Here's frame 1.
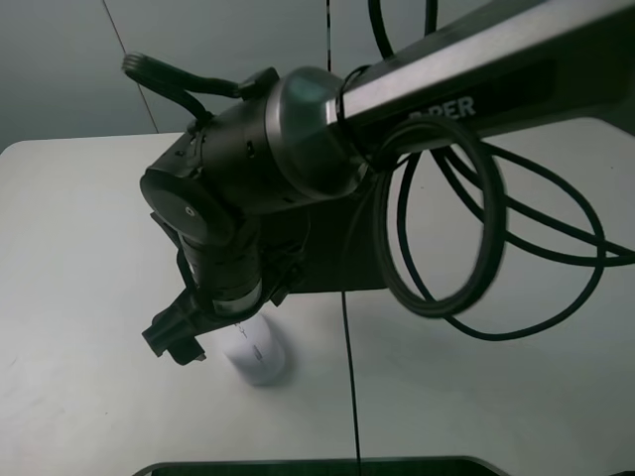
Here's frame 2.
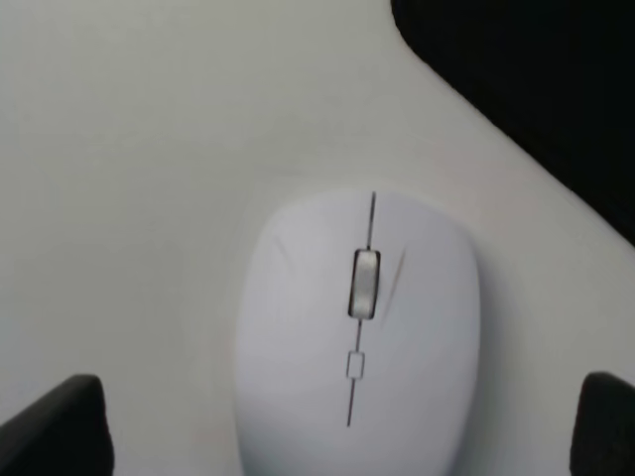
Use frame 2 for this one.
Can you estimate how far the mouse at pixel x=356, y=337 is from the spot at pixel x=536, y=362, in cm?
Roughly 6.1 cm.
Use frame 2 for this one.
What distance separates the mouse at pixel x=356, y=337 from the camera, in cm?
Roughly 14.9 cm.
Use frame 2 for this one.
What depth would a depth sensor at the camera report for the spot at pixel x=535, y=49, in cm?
Roughly 15.5 cm.
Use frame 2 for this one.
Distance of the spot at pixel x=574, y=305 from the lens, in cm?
Roughly 17.1 cm.
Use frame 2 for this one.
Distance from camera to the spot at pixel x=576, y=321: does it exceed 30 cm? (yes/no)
No.
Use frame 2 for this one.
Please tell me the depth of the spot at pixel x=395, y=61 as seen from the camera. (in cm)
Roughly 15.8 cm.
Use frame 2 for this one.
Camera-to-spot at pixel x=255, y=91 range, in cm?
Roughly 16.1 cm.
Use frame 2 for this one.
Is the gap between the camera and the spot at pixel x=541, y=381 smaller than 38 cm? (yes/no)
Yes.
